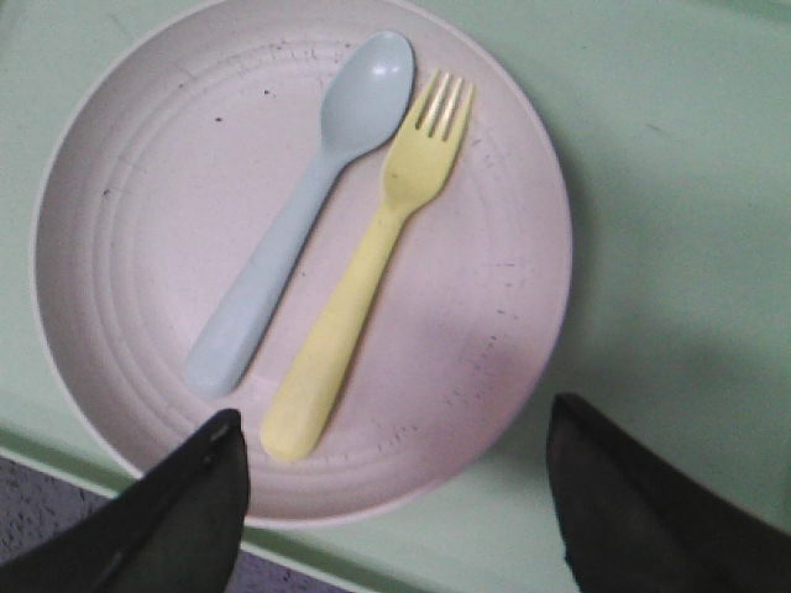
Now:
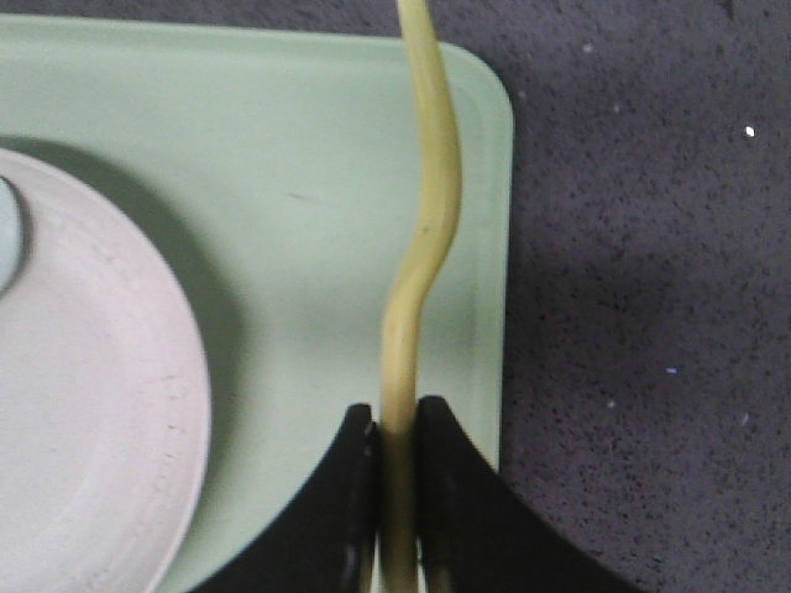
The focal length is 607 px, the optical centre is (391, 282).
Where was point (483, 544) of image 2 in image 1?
on the gripper
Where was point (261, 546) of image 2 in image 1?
on the gripper
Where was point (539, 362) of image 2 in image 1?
out of view
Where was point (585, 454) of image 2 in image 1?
out of view
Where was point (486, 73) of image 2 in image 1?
out of view
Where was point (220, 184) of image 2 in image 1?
[584, 109]
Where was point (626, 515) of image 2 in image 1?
out of view
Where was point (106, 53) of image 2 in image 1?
out of view
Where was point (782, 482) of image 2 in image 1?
out of view
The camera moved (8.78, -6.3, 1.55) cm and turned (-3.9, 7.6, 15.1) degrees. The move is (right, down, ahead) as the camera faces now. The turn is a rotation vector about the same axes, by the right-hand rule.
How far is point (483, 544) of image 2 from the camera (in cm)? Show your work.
Same point in image 1: it moves with the camera, so can't triangulate
Depth ≈ 6.8 cm
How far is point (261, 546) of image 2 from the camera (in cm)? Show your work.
Same point in image 1: it moves with the camera, so can't triangulate
Depth ≈ 7.0 cm
